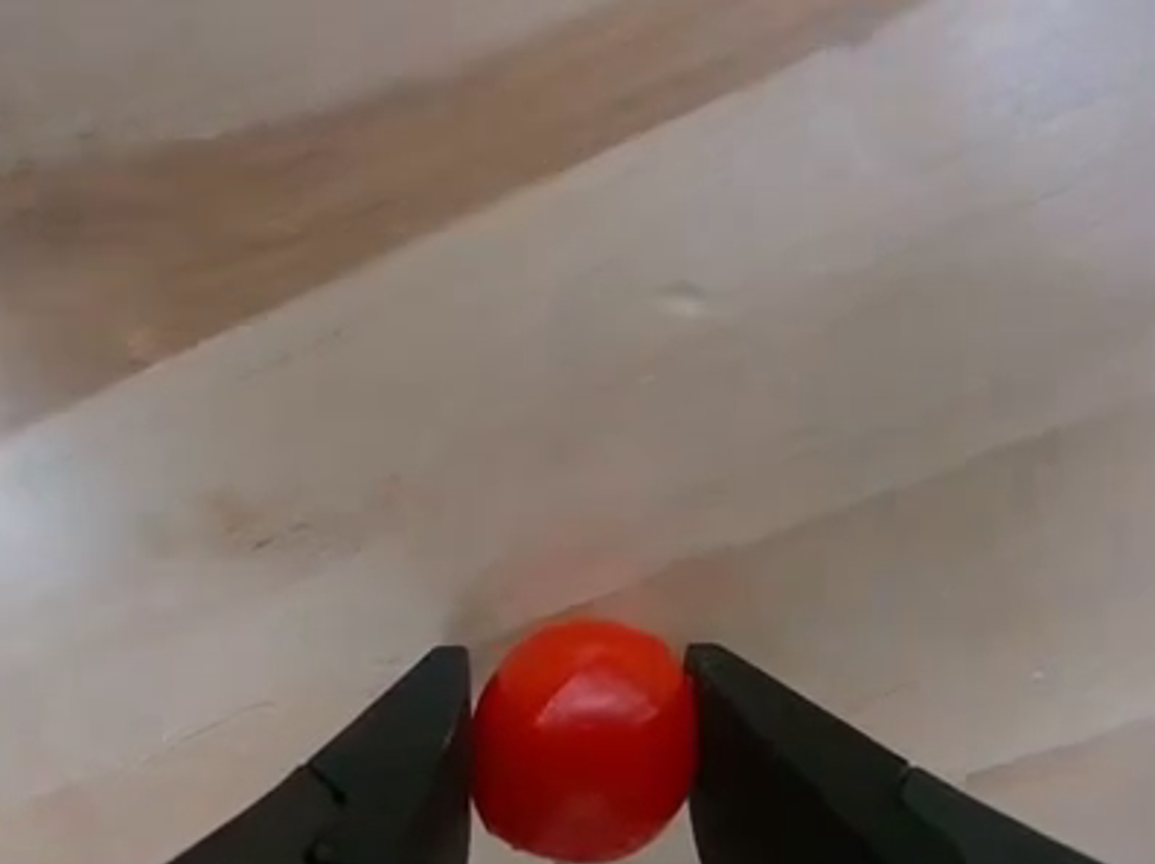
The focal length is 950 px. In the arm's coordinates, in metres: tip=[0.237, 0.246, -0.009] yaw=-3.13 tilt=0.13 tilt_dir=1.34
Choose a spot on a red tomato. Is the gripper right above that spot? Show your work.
Red tomato: at (583, 743)
Spot straight below the gripper: (593, 696)
Error right in the picture ≈ -0.002 m
Error up in the picture ≈ 0.005 m, after correcting for the viewing angle (in raw pixels, the point is below the landing spot)
Picture right, in the arm's axes = (cos(yaw), sin(yaw)) = (cos(-3.13), sin(-3.13)) = (-1.000, -0.012)
Picture up, in the arm's axes = (-sin(yaw), cos(yaw)) = (0.012, -1.000)
Move = error right × picture right + error up × picture up = -0.002 × (-1.000, -0.012) + 0.005 × (0.012, -1.000) = (0.002, -0.005) m
Target = tip + move = (0.237, 0.246) + (0.002, -0.005) = (0.239, 0.241) m
Length of the move = √(0.002² + (-0.005)²) = 0.005 m
Lined up (within 0.02 m)? 0.005 < 0.02, so yes
